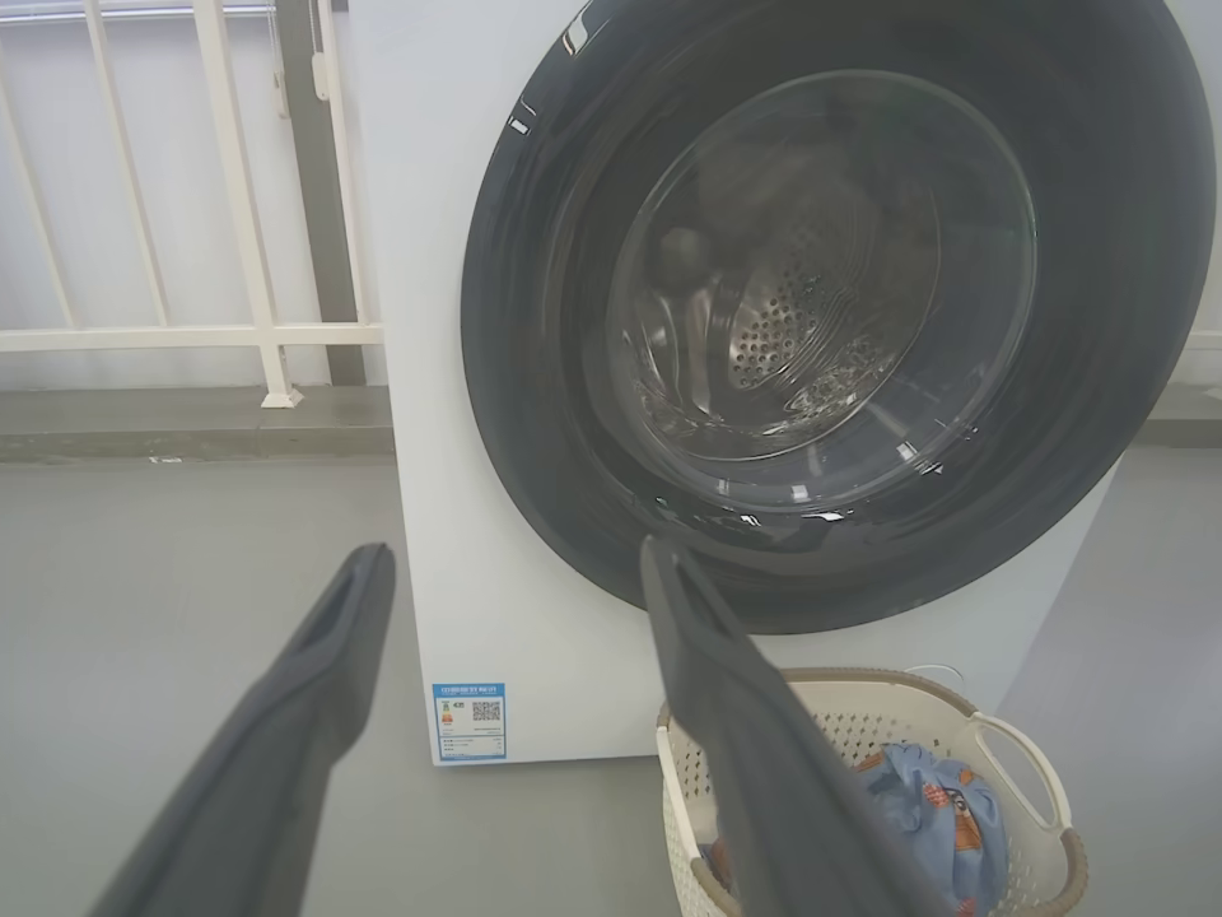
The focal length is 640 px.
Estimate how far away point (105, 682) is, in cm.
72.2
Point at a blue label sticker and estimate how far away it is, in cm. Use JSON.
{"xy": [470, 704], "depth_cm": 56.1}
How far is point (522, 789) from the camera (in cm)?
60.4
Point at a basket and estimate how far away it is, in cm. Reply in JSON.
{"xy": [872, 704], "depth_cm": 57.2}
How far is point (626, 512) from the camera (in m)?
0.460
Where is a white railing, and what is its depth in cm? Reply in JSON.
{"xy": [266, 335], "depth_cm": 114.5}
